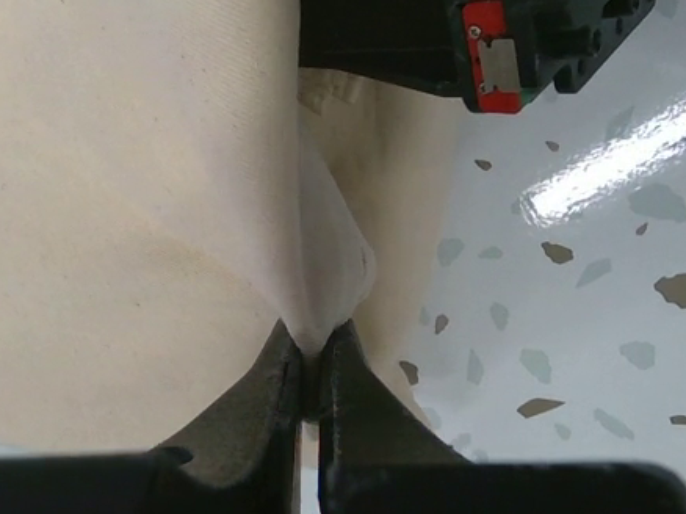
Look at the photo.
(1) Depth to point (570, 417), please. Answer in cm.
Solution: 25.0 cm.
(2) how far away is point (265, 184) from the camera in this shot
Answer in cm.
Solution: 13.4 cm.
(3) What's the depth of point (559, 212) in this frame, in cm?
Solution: 22.4 cm.
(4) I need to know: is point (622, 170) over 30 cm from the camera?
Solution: No.
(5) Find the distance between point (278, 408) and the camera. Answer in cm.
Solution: 9.2 cm.
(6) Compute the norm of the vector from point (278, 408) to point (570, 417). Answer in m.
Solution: 0.193 m.
